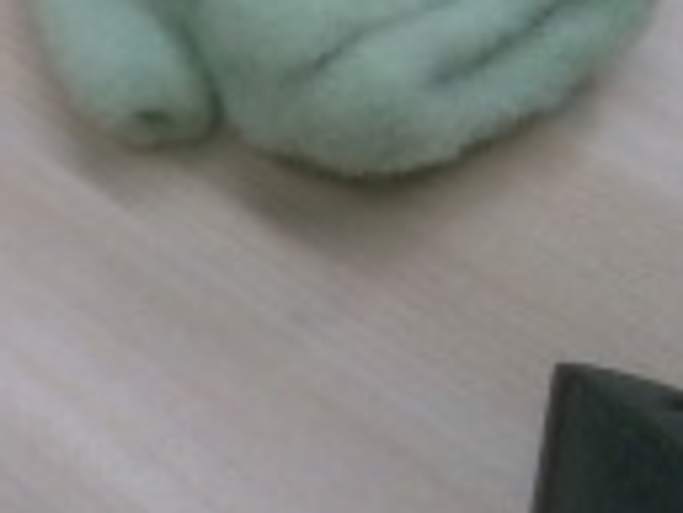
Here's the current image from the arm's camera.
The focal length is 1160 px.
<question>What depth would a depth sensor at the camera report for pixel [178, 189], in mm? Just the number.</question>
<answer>168</answer>
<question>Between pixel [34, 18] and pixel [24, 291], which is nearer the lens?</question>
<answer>pixel [24, 291]</answer>
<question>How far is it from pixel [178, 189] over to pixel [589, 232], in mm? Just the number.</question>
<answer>56</answer>
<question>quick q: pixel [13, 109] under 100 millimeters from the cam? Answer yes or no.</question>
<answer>No.</answer>
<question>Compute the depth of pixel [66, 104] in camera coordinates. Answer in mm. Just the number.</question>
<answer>176</answer>
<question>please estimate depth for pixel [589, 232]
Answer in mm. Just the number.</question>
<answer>170</answer>
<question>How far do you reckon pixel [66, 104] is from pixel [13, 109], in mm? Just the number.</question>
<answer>8</answer>
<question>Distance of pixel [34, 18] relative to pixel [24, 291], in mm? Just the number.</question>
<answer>53</answer>
